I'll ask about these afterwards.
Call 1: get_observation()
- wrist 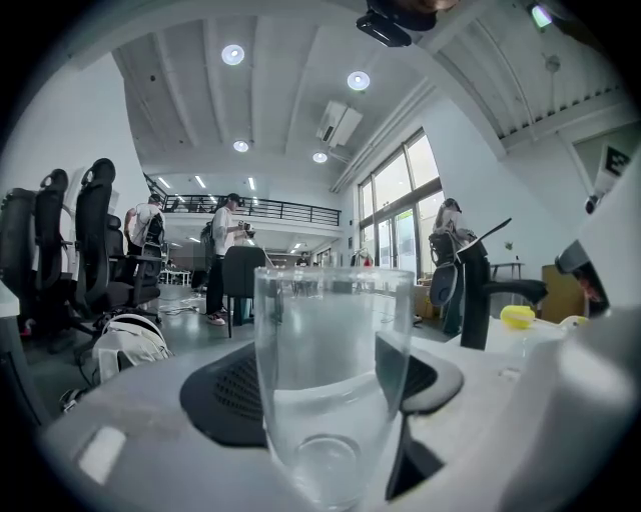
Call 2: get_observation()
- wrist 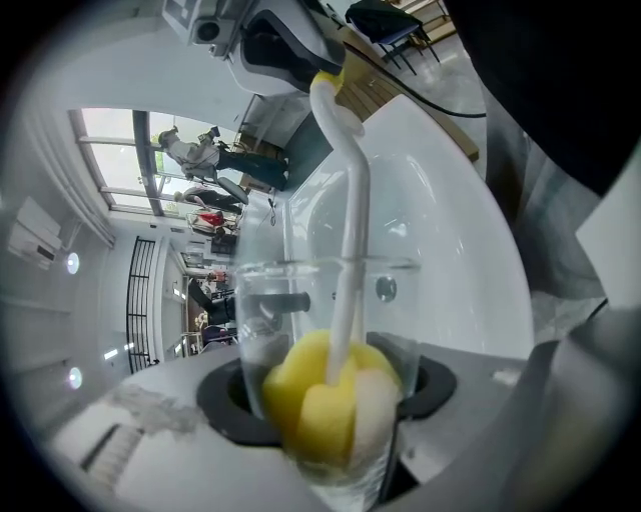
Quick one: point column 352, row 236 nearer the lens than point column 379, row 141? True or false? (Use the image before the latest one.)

false

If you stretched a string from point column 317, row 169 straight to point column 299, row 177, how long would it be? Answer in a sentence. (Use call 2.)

The distance of point column 317, row 169 from point column 299, row 177 is about 1.4 meters.

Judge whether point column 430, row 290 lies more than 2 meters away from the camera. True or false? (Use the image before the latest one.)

false

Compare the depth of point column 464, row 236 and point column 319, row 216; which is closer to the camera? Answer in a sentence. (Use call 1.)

Of point column 464, row 236 and point column 319, row 216, the shallower in depth is point column 464, row 236.

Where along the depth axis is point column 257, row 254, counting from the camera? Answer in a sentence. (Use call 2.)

In camera coordinates, point column 257, row 254 has a depth of 2.3 meters.

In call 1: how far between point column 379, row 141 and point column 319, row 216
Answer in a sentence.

The real-world distance between point column 379, row 141 and point column 319, row 216 is approximately 3.6 meters.

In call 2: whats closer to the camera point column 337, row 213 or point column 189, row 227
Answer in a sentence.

Comparing how far point column 337, row 213 and point column 189, row 227 are from the camera, the nearer is point column 337, row 213.

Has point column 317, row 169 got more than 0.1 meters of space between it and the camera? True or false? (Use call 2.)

true

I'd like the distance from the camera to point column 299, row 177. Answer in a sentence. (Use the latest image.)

Relative to the camera, point column 299, row 177 sits at a depth of 1.5 meters.

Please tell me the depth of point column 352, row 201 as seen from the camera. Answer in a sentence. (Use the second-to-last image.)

The camera sees point column 352, row 201 at a depth of 5.7 meters.

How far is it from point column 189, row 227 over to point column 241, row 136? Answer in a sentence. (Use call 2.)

Taking depth into account, point column 189, row 227 and point column 241, row 136 are 3.6 meters apart.

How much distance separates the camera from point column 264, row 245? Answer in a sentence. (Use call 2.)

In camera coordinates, point column 264, row 245 has a depth of 2.1 meters.

